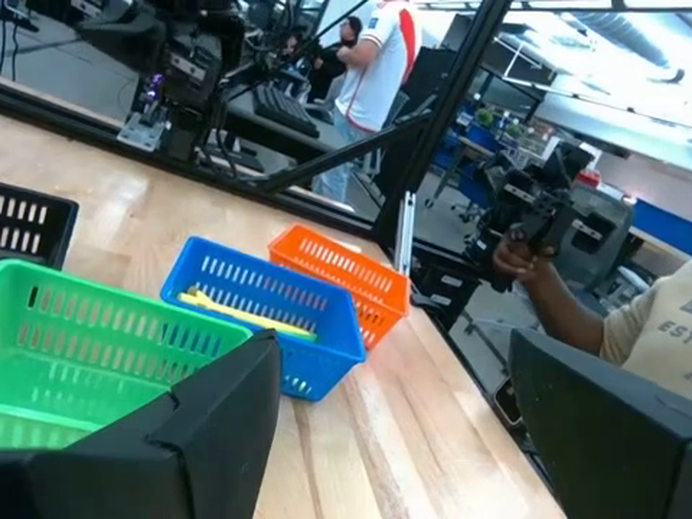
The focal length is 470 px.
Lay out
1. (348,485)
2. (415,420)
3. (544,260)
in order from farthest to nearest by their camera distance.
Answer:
(544,260) → (415,420) → (348,485)

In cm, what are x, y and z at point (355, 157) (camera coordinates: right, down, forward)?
(1.6, -16.7, 76.8)

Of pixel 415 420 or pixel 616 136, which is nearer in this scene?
pixel 415 420

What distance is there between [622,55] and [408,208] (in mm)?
3916

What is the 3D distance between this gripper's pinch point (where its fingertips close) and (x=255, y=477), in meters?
0.041

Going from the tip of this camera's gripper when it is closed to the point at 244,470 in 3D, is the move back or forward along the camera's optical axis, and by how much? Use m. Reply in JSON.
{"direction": "back", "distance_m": 0.029}

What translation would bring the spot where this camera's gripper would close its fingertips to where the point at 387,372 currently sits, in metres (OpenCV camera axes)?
(0.029, 0.090, 0.343)

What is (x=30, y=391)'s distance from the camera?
26.7 centimetres

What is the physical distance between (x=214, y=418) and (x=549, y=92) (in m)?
4.523

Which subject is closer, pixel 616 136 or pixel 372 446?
pixel 372 446

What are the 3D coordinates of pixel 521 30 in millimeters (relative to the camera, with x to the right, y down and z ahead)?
(1435, -1870, 3797)

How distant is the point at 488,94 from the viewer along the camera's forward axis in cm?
382.0

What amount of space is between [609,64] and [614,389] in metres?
4.529

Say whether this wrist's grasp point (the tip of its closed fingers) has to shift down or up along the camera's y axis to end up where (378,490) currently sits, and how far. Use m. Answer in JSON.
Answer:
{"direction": "down", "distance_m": 0.135}

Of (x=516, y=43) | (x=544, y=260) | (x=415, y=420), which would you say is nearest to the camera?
(x=415, y=420)

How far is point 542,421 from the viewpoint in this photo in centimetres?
9.0

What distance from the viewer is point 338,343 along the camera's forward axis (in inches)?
15.52

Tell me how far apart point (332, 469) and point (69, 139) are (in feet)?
1.965

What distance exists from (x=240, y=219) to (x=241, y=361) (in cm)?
59.6

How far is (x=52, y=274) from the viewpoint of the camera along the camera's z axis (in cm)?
27.7

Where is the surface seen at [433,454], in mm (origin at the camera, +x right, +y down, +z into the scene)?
(70, 156, 369)

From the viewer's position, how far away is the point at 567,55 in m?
3.792

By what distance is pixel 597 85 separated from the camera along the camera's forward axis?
3.834m

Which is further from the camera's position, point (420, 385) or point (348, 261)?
point (348, 261)

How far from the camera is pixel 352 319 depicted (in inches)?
15.53

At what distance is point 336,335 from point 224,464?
333 mm

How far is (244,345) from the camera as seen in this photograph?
3.83 inches
